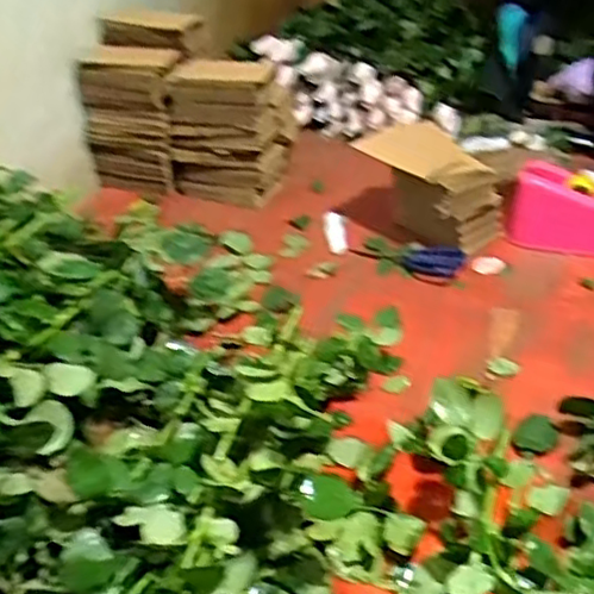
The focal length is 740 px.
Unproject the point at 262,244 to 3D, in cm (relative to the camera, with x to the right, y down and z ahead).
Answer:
(-5.2, -8.0, 112.7)

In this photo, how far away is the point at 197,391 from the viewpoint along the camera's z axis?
0.705m

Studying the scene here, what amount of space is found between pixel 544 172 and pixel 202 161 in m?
0.529

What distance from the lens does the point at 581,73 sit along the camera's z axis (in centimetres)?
129.6

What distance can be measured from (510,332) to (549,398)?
122 millimetres

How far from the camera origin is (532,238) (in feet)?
3.458

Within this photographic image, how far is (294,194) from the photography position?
1.209m

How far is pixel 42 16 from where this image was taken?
1.122 metres

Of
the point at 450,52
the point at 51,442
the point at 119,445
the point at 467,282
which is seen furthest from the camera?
the point at 450,52

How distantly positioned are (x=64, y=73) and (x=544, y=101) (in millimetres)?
875

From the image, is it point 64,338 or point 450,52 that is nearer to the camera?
point 64,338

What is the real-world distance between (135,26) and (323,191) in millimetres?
398

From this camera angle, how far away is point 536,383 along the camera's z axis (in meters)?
0.832

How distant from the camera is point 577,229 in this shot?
102.6 centimetres

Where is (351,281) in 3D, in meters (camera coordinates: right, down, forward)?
(0.076, -0.022, 1.022)

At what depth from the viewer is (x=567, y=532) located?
652 mm

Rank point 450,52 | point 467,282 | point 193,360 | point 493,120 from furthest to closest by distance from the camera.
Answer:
point 450,52, point 493,120, point 467,282, point 193,360

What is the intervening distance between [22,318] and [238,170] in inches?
23.33

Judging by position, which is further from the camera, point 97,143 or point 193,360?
point 97,143

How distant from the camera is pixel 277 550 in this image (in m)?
0.663

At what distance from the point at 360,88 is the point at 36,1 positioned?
1.830 feet

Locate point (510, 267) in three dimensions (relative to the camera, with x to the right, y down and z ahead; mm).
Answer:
(297, -41, 1018)
